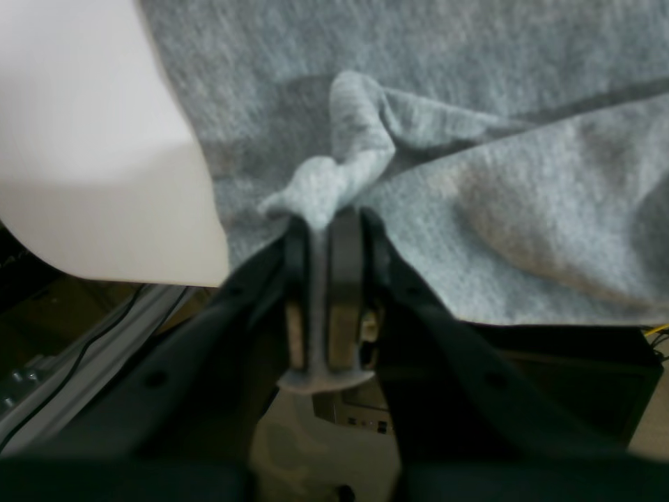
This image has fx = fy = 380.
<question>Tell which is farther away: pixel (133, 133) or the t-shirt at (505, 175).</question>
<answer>Pixel (133, 133) is farther.</answer>
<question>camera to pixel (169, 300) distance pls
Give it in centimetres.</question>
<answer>I'd say 53 centimetres.</answer>
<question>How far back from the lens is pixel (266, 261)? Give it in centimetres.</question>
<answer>I'd estimate 10 centimetres.</answer>
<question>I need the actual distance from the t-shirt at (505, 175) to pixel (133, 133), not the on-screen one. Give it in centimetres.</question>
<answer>It's about 17 centimetres.</answer>
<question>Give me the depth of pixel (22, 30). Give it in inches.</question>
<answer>Depth: 7 inches.</answer>
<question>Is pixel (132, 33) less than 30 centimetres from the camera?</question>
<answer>yes</answer>
